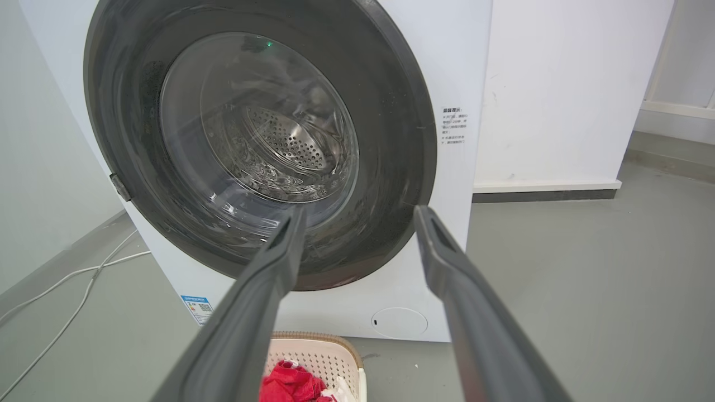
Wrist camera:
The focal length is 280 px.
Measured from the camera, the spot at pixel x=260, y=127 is 44.2cm away.
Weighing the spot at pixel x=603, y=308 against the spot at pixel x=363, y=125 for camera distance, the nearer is the spot at pixel x=363, y=125.
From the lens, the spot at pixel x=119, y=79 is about 35.3cm away.
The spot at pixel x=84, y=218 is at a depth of 108.0cm.
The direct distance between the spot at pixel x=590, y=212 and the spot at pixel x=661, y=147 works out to 49.9cm.
